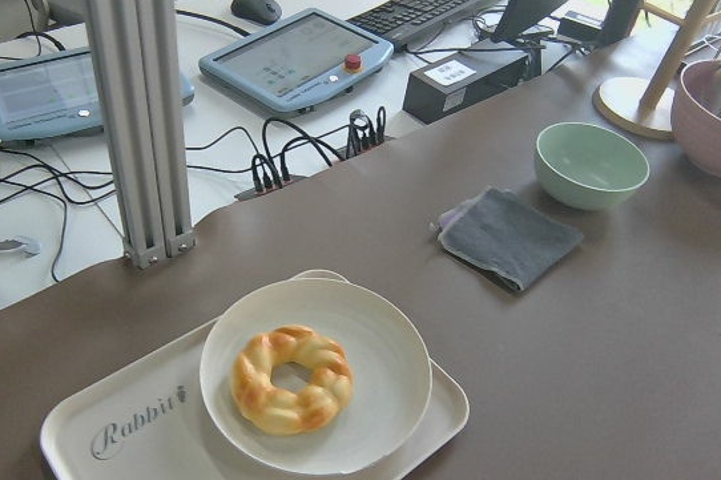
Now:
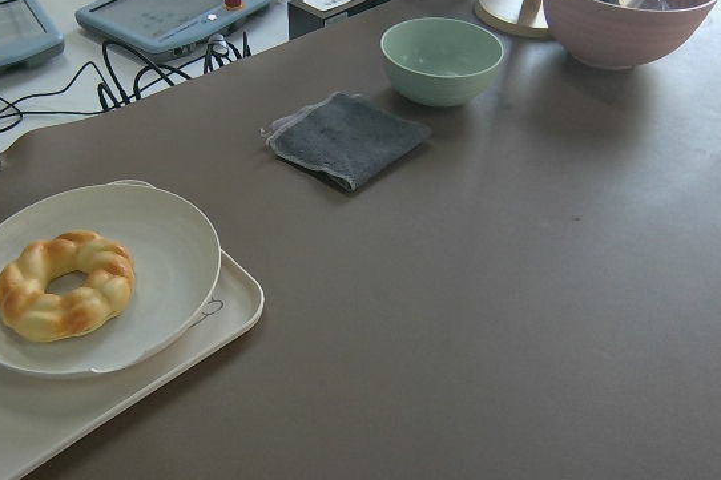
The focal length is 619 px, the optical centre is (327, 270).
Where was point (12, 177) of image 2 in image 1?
[206, 257]
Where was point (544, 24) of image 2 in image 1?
[666, 128]
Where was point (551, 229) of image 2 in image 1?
[703, 345]
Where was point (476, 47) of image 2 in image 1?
[615, 153]
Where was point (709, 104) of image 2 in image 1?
out of view
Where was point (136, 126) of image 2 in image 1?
[308, 208]
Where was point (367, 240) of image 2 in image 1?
[542, 345]
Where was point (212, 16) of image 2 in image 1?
[333, 77]
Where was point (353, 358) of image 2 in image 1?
[552, 467]
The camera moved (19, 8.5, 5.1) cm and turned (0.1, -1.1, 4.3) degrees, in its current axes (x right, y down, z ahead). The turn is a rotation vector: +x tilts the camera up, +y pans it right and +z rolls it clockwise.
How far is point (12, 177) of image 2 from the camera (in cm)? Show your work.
In image 1: (206, 257)
Lens distortion: small
Without the rotation = (206, 257) rotated by (-0.1, 1.1, -4.3) degrees = (218, 267)
Parallax in x = 218 - 12 = 206 px
Pixels from centre = 218 - 327 = -109 px
Depth = (focal length × move right - pixels from centre × move ahead) / parallax = (619 × 19 - (-109) × 5.1) / 206 = (11761 - (-555.9)) / 206 = 12316.9 / 206 = 59.8 cm
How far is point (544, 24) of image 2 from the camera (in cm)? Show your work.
In image 1: (666, 128)
Lens distortion: small
Without the rotation = (666, 128) rotated by (-0.1, 1.1, -4.3) degrees = (670, 102)
Parallax in x = 670 - 544 = 126 px
Pixels from centre = 670 - 327 = 343 px
Depth = (focal length × move right - pixels from centre × move ahead) / parallax = (619 × 19 - 343 × 5.1) / 126 = (11761 - 1749.3) / 126 = 10011.7 / 126 = 79.5 cm
